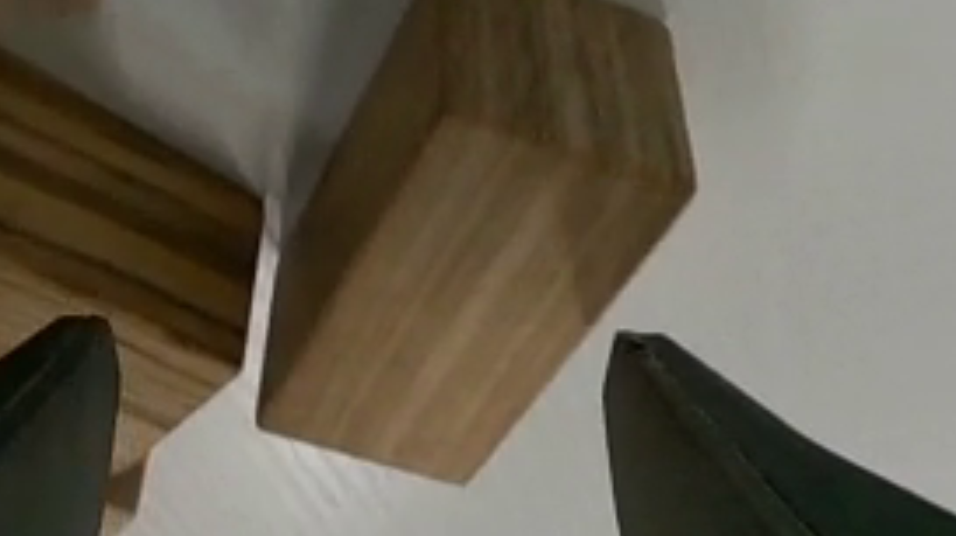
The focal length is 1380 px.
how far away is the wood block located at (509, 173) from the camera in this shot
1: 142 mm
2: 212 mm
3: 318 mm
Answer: 1
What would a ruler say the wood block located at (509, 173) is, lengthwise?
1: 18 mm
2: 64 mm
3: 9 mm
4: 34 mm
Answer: 2
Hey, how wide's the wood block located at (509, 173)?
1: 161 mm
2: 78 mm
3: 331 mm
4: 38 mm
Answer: 4
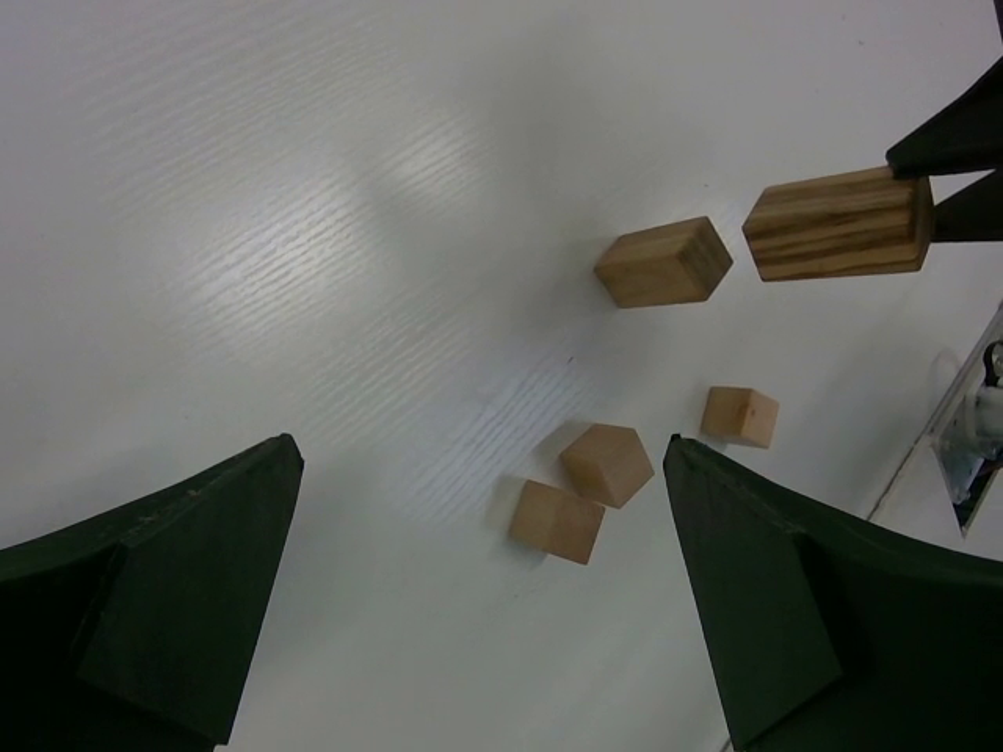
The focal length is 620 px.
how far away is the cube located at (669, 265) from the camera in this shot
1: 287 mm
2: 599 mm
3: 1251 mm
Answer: 1
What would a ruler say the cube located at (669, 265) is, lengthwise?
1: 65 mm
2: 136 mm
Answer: 1
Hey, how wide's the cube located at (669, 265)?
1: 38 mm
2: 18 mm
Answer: 1
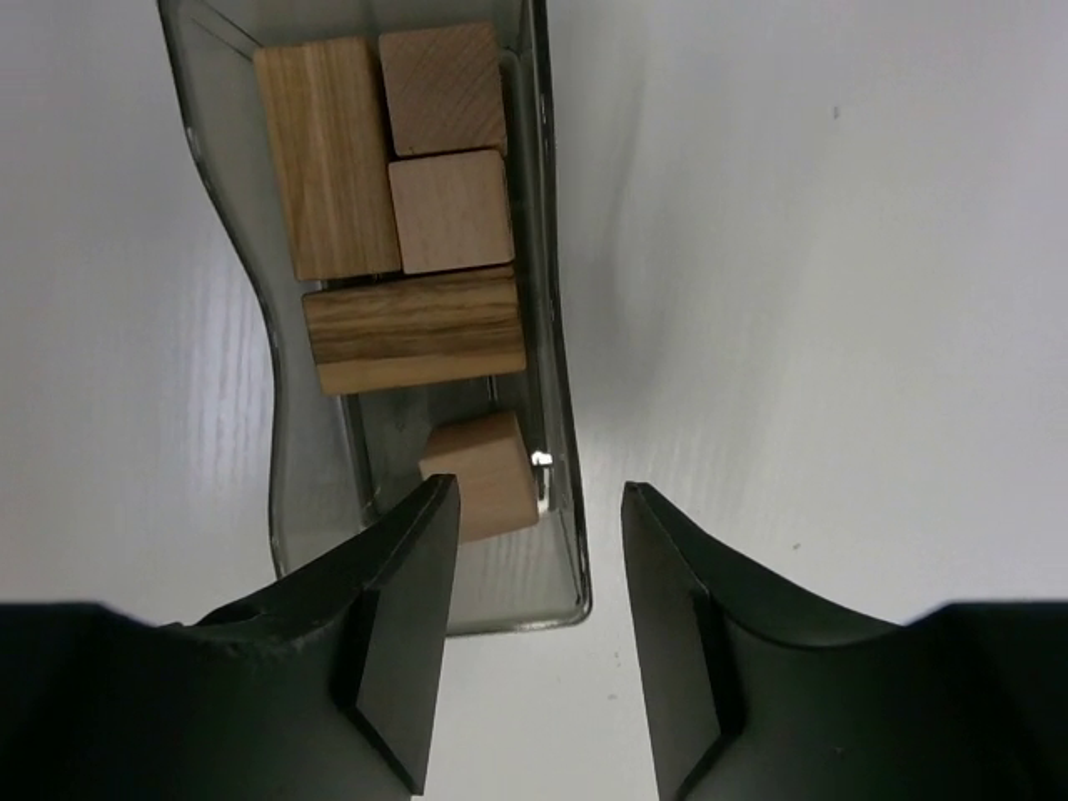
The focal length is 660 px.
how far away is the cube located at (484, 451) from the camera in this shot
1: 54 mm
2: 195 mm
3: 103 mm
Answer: 2
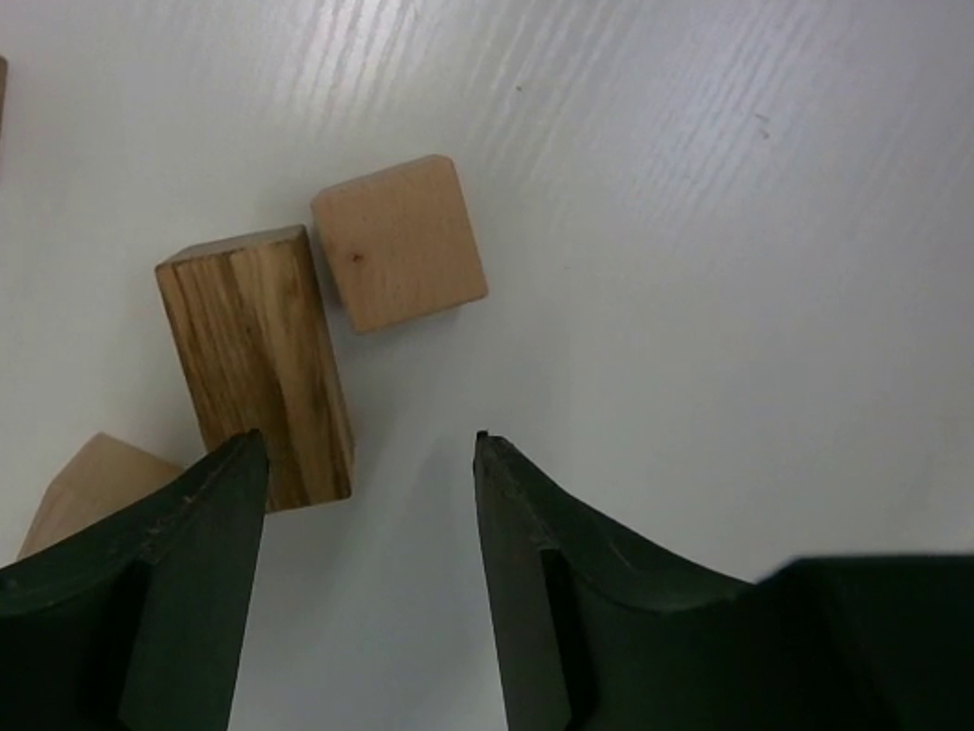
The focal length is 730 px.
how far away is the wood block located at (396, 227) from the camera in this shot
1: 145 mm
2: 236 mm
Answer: 1
